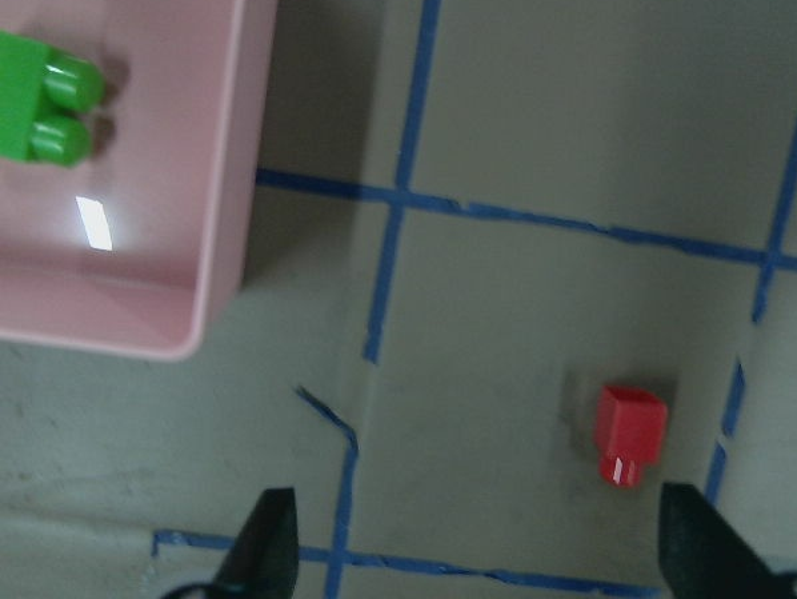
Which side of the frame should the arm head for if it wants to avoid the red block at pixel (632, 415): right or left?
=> Left.
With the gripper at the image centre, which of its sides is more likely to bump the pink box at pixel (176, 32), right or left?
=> Left.
